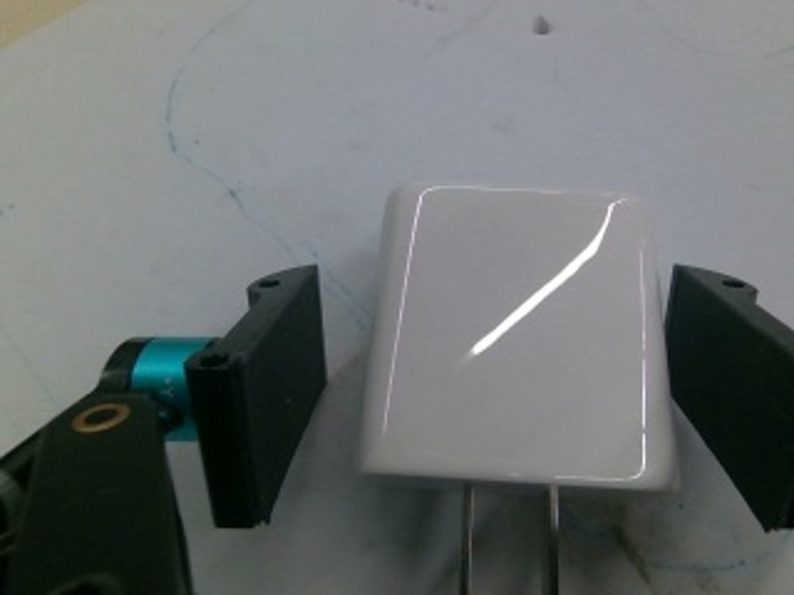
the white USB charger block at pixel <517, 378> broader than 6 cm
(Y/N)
N.
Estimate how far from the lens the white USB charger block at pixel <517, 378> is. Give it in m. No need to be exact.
0.07 m.
